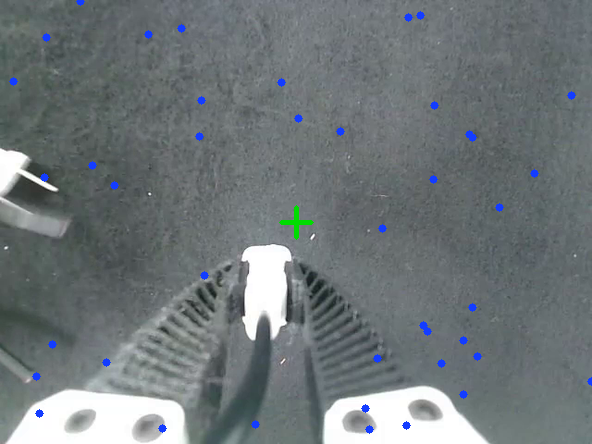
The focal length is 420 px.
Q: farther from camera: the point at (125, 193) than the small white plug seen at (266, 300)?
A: Yes.
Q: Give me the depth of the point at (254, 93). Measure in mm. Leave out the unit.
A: 171
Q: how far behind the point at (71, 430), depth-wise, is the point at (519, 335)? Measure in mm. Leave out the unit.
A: 121
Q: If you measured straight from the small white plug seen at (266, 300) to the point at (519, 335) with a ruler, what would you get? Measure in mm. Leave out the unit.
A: 134
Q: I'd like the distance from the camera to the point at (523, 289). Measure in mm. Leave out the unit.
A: 190
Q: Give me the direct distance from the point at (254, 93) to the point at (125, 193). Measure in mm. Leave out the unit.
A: 66
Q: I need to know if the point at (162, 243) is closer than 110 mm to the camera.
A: No.
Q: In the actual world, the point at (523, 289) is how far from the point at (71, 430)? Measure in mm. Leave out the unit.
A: 183
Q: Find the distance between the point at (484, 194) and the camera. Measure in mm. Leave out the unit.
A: 184
